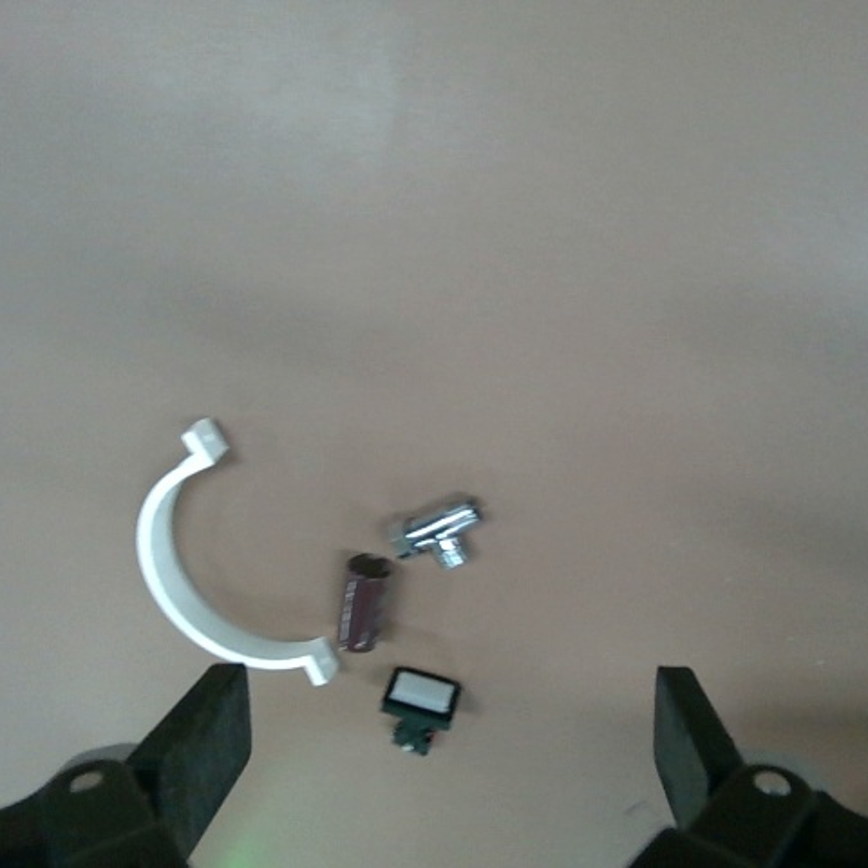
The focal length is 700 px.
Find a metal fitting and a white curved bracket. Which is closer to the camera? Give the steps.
Metal fitting: at (436, 534), depth ~ 44.5 cm
White curved bracket: at (167, 579), depth ~ 49.0 cm
Comparison: 44.5 < 49.0
Closer: metal fitting
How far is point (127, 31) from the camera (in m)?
0.393
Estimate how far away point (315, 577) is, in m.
0.489
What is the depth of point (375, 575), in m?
0.460
